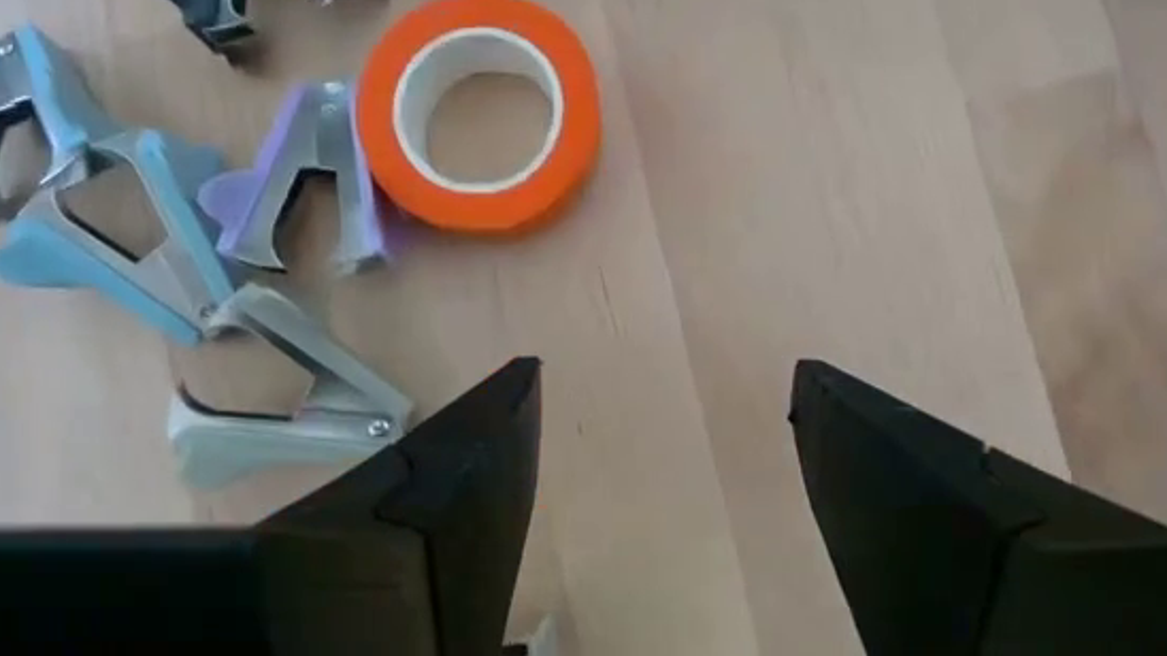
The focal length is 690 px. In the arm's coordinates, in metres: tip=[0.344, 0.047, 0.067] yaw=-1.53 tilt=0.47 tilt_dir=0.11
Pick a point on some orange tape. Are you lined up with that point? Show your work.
Orange tape: pixel (478, 111)
Going straight down, the gripper lands at: (656, 375)
Error right in the image ≈ -0.051 m
Error up in the image ≈ 0.074 m
Image right, in the arm's axes = (cos(yaw), sin(yaw)) = (cos(-1.53), sin(-1.53)) = (0.041, -0.999)
Image up, in the arm's axes = (-sin(yaw), cos(yaw)) = (0.999, 0.041)
Move = error right × image right + error up × image up = -0.051 × (0.041, -0.999) + 0.074 × (0.999, 0.041) = (0.072, 0.054) m
New position = tip + move = (0.344, 0.047) + (0.072, 0.054) = (0.416, 0.101) m
Distance to move = √(0.072² + 0.054²) = 0.090 m
Lined up (within 0.02 m)? 0.090 ≥ 0.02, so no
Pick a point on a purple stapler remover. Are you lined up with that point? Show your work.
Purple stapler remover: pixel (326, 130)
Going straight down, the gripper lands at: (656, 375)
Error right in the image ≈ -0.088 m
Error up in the image ≈ 0.065 m
Image right, in the arm's axes = (cos(yaw), sin(yaw)) = (cos(-1.53), sin(-1.53)) = (0.041, -0.999)
Image up, in the arm's axes = (-sin(yaw), cos(yaw)) = (0.999, 0.041)
Move = error right × image right + error up × image up = -0.088 × (0.041, -0.999) + 0.065 × (0.999, 0.041) = (0.061, 0.091) m
New position = tip + move = (0.344, 0.047) + (0.061, 0.091) = (0.405, 0.138) m
Distance to move = √(0.061² + 0.091²) = 0.110 m
Lined up (within 0.02 m)? 0.110 ≥ 0.02, so no
